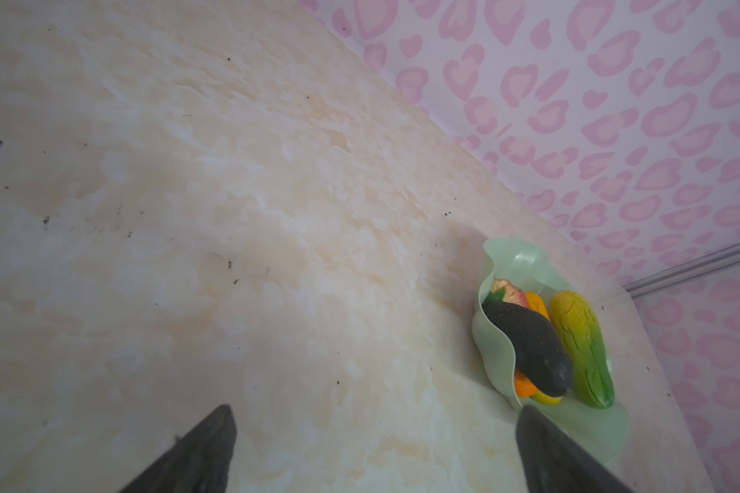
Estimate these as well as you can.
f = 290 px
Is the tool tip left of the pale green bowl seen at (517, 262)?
Yes.
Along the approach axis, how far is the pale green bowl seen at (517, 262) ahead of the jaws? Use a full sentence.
The fingertips would come level with the pale green bowl seen at (517, 262) after a forward move of 260 mm.
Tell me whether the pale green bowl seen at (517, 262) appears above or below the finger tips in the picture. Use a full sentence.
The pale green bowl seen at (517, 262) appears above the finger tips in the picture.
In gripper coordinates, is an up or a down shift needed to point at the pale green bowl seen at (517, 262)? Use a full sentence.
To aim directly at the pale green bowl seen at (517, 262), the end effector must shift, in its own frame, down.
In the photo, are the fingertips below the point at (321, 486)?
No.
